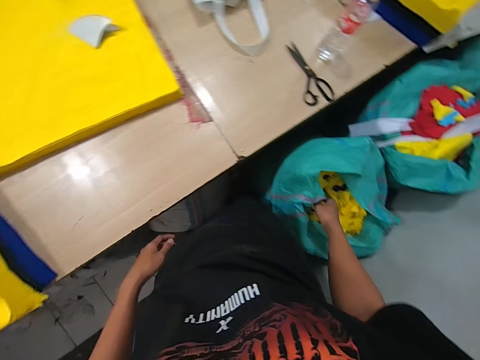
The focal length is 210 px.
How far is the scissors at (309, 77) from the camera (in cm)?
67.3
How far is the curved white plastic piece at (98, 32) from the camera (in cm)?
55.7
